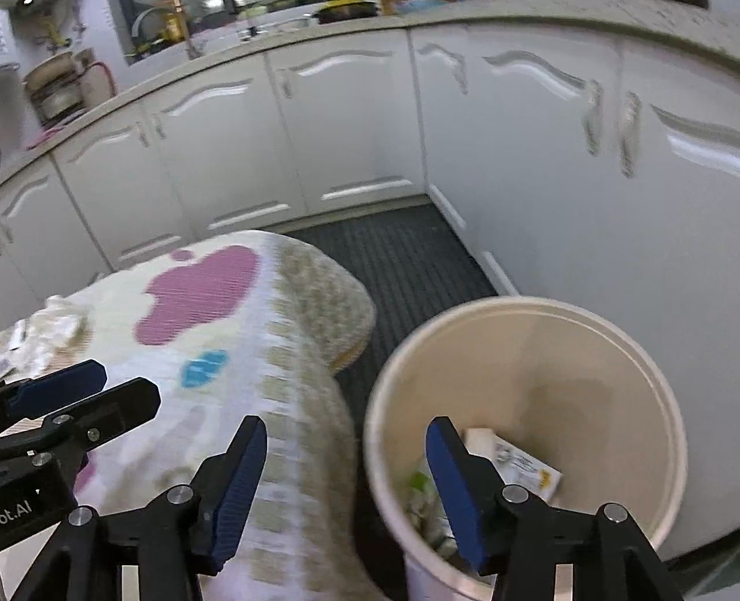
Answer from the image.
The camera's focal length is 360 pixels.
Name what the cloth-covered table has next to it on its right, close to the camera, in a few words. a round, open bin
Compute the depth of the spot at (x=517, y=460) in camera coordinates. 404mm
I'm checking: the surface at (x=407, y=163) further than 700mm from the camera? yes
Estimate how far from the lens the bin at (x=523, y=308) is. 322mm
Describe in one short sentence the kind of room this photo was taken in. The photo was taken in a kitchen.
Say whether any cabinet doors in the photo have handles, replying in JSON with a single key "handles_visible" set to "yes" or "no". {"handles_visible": "yes"}
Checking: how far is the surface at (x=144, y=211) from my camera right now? 1183mm
